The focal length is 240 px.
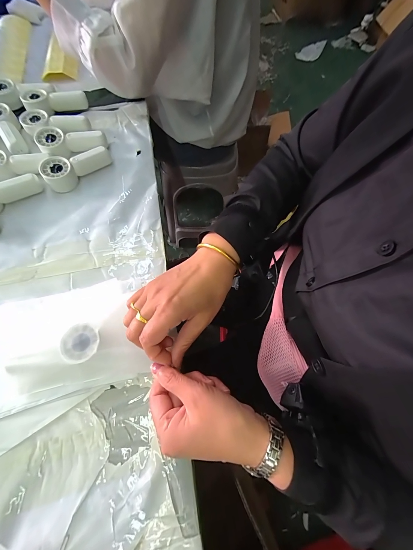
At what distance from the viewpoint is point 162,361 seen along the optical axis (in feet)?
0.86

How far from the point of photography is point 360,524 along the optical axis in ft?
0.67

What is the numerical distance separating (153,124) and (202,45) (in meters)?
0.23

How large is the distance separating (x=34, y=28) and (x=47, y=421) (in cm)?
88.9

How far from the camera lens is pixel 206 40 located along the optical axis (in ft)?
1.48

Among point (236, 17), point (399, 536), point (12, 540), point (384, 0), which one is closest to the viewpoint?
point (399, 536)

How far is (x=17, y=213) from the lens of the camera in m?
0.38

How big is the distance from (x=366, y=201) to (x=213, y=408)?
0.22 m

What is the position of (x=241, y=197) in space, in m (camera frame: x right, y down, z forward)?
(0.044, -0.099, 0.301)

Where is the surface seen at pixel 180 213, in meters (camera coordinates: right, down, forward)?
(-0.142, -0.329, 1.266)

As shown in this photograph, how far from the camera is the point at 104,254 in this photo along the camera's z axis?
1.151 feet

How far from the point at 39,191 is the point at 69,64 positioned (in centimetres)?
35.6

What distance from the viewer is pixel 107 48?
40.3 cm

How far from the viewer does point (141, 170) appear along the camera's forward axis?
413 millimetres

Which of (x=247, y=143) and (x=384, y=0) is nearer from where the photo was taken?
(x=247, y=143)

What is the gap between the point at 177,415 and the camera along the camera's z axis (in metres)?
0.23

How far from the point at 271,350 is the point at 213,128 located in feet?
1.81

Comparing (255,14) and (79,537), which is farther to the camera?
(255,14)

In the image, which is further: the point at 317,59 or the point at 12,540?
the point at 317,59

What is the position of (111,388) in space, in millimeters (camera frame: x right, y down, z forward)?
(-113, 135, 282)

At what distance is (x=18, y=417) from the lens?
0.27 m

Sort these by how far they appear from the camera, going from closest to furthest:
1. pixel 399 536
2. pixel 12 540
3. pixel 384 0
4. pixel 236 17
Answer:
pixel 399 536, pixel 12 540, pixel 236 17, pixel 384 0

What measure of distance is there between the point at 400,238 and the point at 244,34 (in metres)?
0.57
